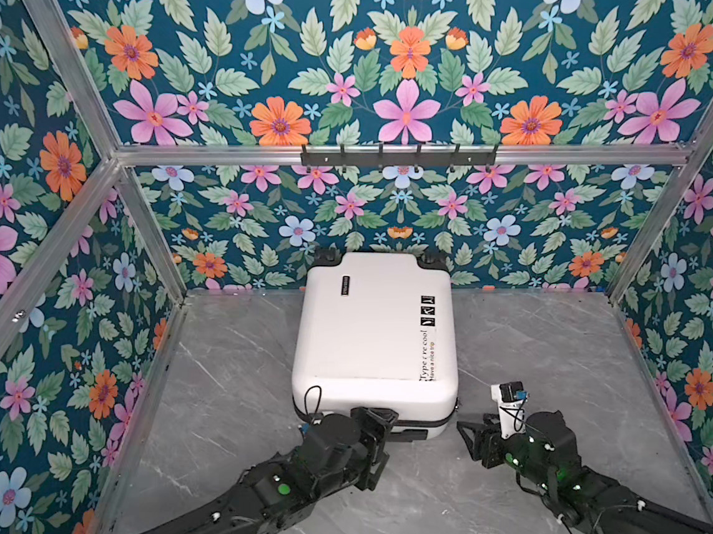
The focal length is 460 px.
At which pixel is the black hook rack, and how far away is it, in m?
(341, 158), 0.933 m
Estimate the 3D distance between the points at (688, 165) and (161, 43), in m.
1.048
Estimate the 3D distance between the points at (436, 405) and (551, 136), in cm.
60.0
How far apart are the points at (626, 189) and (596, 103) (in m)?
0.237
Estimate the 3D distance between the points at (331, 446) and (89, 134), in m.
0.792
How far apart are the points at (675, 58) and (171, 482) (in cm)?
122.8
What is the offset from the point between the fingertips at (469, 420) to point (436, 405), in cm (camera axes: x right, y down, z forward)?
-6.9, -3.3, -4.0
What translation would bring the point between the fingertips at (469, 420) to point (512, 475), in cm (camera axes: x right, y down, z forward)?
9.4, 11.9, 4.5
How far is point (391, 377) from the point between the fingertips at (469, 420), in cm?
18.2
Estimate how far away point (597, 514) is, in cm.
59.6
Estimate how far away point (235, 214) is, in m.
1.068
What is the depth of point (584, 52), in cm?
81.0
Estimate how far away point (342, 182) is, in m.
1.012
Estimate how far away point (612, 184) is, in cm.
101.6
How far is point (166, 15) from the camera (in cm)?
76.2
